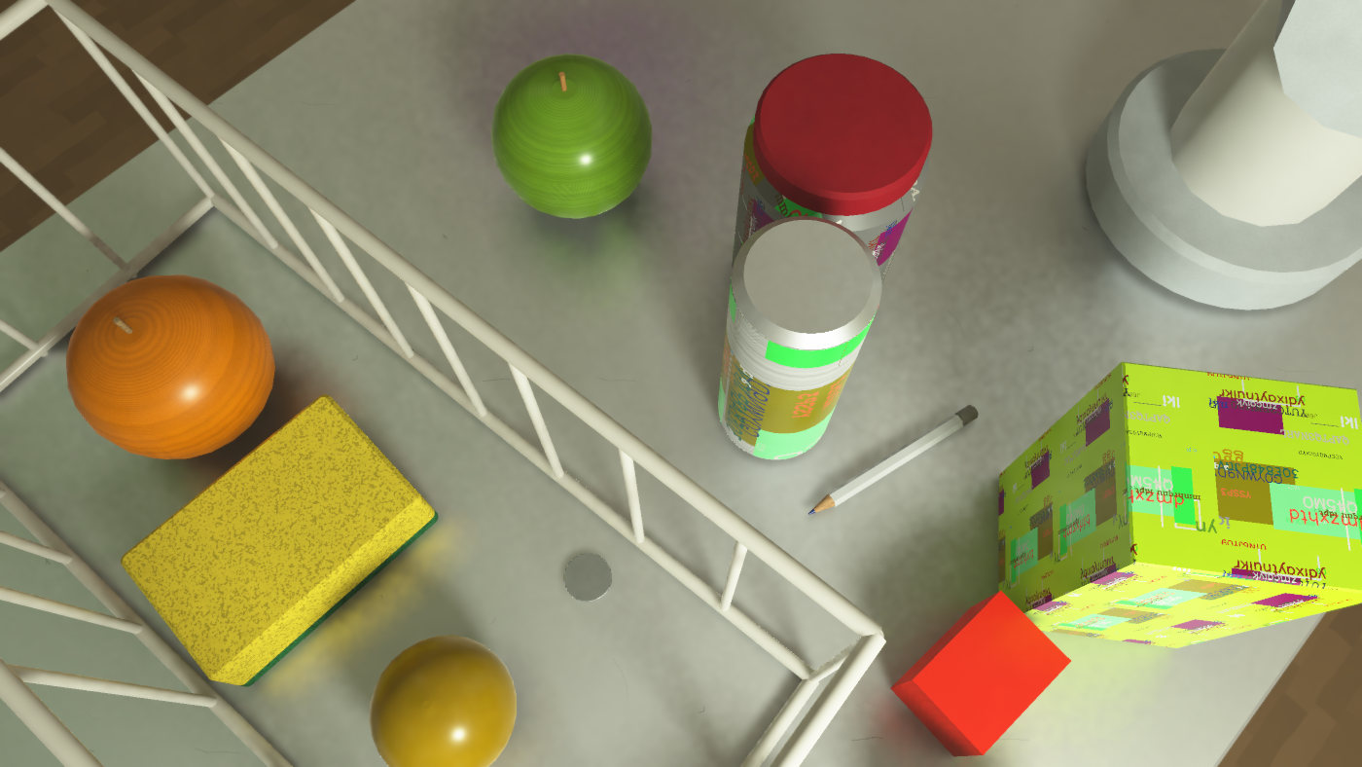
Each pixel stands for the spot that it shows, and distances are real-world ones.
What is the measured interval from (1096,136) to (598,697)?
0.376 meters

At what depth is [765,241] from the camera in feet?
1.114

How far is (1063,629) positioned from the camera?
1.346 feet

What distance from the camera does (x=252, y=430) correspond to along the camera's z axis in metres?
0.454

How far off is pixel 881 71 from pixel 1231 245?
201 mm

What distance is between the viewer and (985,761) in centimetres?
40.1

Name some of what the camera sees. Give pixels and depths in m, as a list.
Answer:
- block (981, 675): 0.373 m
- jar (837, 151): 0.370 m

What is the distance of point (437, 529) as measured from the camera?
437 mm

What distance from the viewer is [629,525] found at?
431 millimetres

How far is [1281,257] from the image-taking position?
451 mm

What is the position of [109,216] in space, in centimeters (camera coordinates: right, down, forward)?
(-29.7, -8.7, 49.8)

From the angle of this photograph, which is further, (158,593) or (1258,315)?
(1258,315)

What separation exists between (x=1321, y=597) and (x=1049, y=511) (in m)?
0.094

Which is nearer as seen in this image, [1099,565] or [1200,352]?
[1099,565]

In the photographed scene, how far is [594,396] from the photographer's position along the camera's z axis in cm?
46.1

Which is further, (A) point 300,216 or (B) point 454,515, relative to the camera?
(A) point 300,216

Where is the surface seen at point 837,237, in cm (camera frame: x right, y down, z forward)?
(5.5, -5.2, 34.0)

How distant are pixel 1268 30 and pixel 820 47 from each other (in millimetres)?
223
